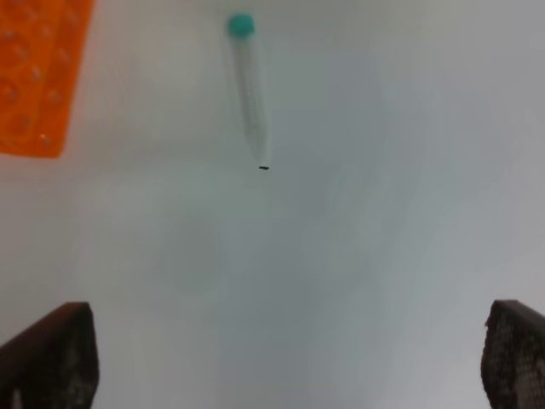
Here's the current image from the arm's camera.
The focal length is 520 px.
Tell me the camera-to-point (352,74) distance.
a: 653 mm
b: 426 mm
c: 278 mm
b
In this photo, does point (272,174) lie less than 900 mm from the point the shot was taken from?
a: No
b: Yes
b
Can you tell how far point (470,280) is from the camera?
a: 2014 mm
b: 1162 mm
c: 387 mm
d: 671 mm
c
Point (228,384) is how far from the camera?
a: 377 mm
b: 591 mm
a
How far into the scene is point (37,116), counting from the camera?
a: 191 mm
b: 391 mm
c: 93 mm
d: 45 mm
b
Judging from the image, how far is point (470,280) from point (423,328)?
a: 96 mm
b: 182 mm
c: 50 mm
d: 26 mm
c
